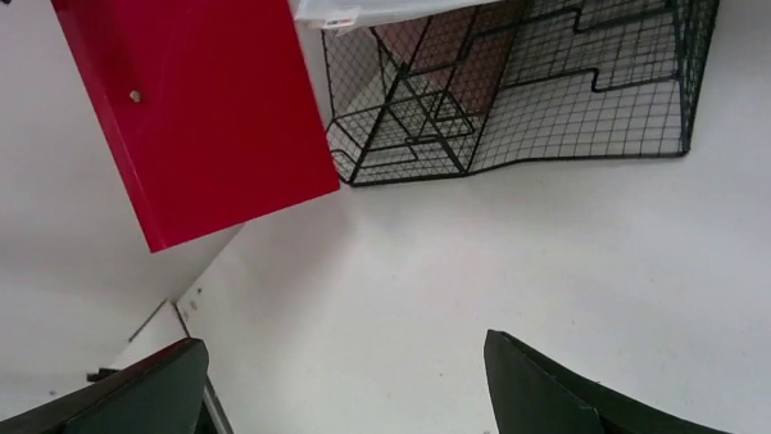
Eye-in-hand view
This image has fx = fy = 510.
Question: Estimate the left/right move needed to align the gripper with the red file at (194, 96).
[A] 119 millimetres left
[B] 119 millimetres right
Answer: A

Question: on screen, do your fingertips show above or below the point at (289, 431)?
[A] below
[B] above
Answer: B

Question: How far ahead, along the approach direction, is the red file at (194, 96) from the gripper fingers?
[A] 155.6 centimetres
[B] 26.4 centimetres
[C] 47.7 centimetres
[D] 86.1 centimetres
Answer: B

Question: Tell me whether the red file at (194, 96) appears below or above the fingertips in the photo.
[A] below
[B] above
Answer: B

